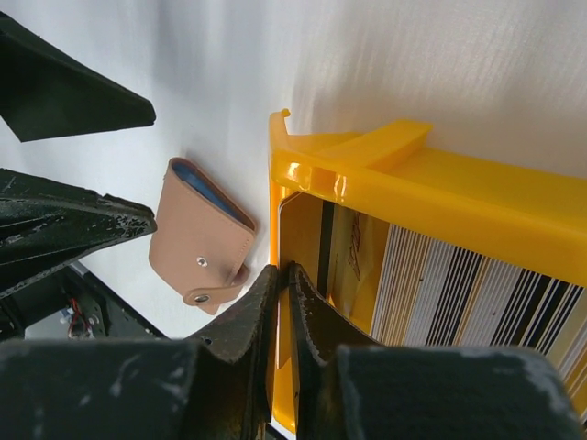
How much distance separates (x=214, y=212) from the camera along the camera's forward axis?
0.227 m

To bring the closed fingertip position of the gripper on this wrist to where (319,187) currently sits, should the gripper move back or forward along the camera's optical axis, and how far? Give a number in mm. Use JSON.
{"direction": "back", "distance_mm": 43}

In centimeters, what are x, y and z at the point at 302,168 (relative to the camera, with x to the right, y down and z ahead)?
(0.3, -1.6, 10.8)

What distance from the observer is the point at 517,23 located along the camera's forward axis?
0.119 metres

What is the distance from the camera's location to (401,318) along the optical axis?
18.5 cm

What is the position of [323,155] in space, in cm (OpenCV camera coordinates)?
(0.9, -2.1, 11.2)

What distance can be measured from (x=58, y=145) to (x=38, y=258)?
258 mm

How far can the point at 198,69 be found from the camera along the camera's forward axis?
210mm

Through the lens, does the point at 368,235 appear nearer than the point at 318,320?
No

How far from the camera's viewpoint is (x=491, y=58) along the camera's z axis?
12.7cm

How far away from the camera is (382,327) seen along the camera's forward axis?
194 millimetres

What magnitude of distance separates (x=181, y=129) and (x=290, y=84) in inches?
3.74

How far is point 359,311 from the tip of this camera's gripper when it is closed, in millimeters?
69

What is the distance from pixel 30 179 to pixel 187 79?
117mm

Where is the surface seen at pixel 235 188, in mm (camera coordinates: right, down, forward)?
(-37, -22, 230)

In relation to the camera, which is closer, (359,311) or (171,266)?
(359,311)

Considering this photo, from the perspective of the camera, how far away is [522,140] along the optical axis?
131 millimetres

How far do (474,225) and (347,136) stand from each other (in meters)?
0.091

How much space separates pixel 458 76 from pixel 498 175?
0.135 feet

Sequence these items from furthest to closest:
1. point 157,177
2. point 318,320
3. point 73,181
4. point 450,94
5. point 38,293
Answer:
point 38,293 → point 73,181 → point 157,177 → point 450,94 → point 318,320

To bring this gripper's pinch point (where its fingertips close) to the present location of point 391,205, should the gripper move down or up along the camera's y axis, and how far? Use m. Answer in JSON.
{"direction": "up", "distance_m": 0.025}

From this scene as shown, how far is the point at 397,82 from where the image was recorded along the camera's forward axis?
0.149 meters

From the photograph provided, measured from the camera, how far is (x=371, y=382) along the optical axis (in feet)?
0.105

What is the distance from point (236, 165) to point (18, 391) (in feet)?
0.648

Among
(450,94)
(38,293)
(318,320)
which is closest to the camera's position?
(318,320)

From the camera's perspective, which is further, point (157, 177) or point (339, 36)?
point (157, 177)

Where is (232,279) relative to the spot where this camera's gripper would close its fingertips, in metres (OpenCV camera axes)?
(-0.039, 0.019, 0.101)
